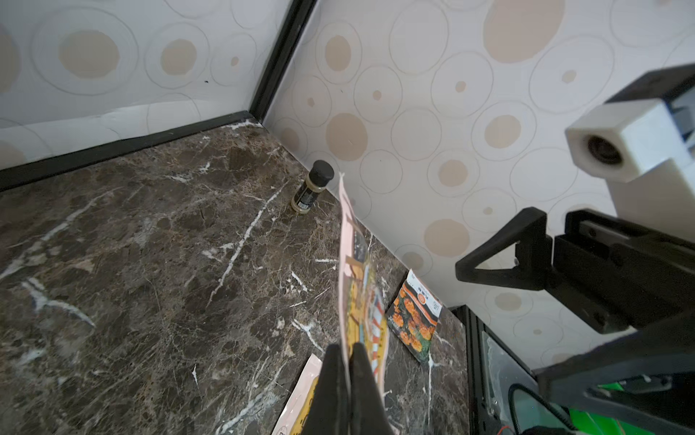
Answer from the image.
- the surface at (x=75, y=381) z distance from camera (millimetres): 212
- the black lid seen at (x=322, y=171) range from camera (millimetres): 416
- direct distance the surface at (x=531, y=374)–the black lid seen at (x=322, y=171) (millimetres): 777
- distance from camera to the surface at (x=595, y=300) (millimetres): 167
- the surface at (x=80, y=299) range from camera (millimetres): 241
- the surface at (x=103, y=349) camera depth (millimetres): 232
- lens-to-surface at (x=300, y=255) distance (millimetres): 430
